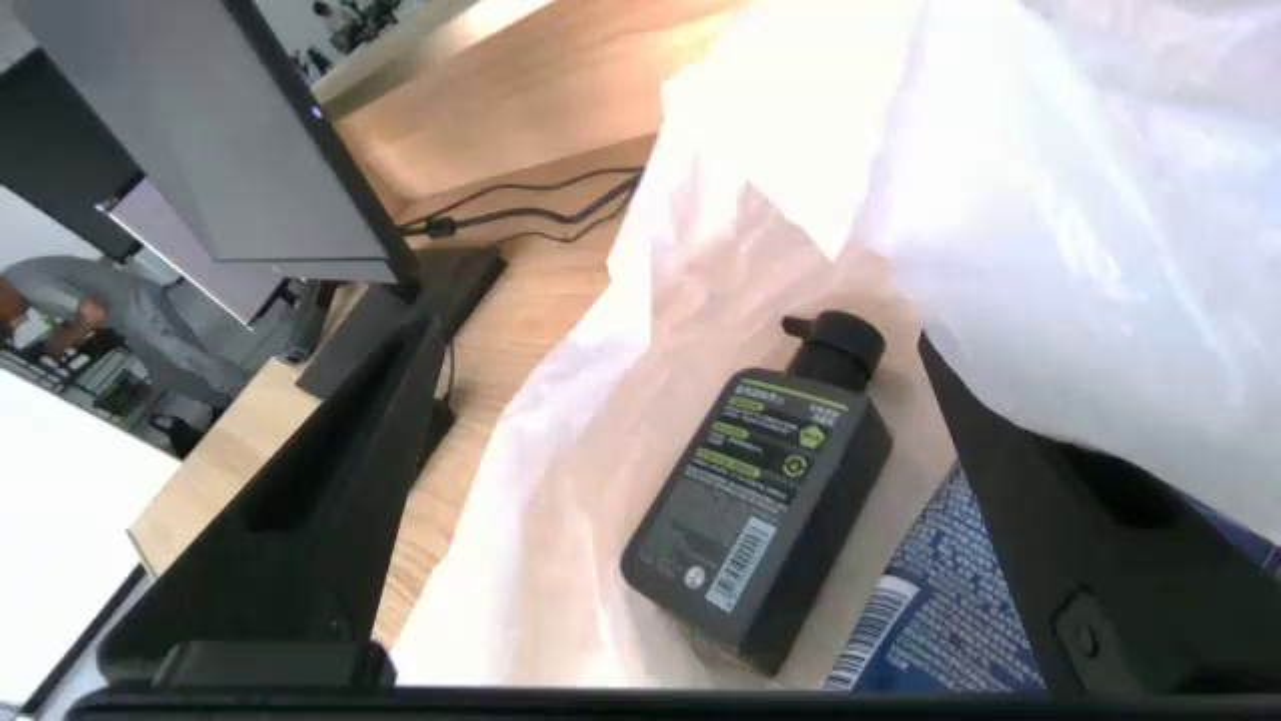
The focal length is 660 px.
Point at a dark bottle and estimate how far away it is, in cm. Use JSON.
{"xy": [771, 491], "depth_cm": 24.1}
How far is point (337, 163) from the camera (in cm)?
35.3
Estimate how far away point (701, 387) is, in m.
0.289
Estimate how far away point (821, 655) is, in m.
0.229
